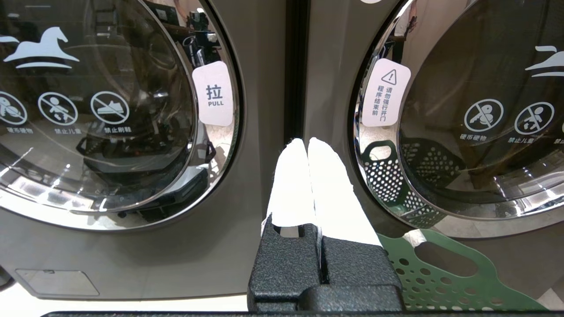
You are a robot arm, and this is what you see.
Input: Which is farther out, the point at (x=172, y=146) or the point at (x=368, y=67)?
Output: point at (x=172, y=146)
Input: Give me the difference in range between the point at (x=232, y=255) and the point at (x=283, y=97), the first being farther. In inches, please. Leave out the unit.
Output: 7.6
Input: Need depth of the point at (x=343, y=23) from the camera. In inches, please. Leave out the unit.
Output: 14.2
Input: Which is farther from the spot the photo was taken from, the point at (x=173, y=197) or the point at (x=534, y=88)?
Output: point at (x=173, y=197)
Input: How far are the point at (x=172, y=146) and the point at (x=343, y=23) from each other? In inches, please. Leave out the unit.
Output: 12.8
